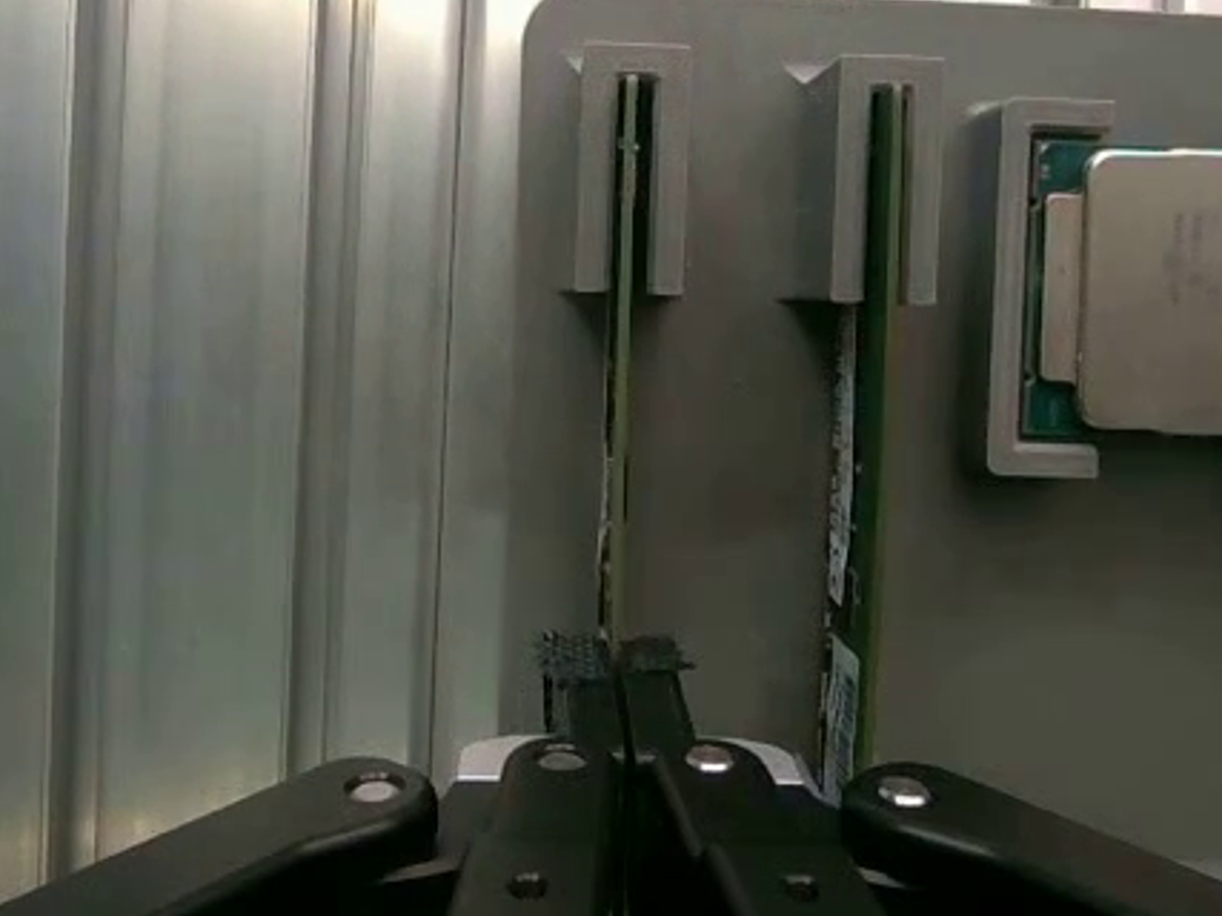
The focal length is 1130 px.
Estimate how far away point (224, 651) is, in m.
0.188
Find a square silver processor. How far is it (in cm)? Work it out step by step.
Pixel: (1206, 247)
Endpoints: (1199, 434), (1208, 154)
Span in the image = sqrt((1208 - 1199)^2 + (434 - 154)^2) = 280 px
Physical span: about 4.3 cm
Distance from the camera = focal length * physical span / span in the image = 1130 * 4.3 / 280 = 17.4 cm
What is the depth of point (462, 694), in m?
0.189
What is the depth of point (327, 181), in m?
0.188
